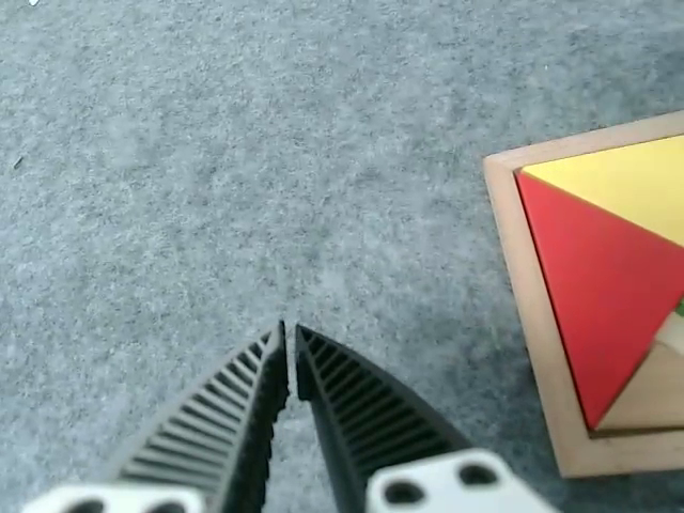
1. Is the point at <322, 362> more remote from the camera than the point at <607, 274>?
nope
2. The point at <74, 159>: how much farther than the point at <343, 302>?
around 3.5 inches
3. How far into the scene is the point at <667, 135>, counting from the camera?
around 6.9 inches
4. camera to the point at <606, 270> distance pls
around 6.2 inches
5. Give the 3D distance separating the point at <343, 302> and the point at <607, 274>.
around 3.7 inches
